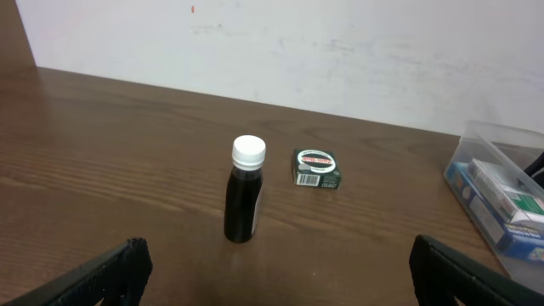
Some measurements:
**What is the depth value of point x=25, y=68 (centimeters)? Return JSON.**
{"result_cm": 58.4}

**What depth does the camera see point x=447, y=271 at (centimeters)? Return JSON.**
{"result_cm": 7.5}

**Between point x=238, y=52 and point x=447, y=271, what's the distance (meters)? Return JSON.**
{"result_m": 0.549}

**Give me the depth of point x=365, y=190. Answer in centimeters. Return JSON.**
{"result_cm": 40.3}

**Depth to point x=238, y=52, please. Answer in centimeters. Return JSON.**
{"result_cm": 55.5}

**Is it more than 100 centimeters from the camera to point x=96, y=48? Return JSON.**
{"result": false}

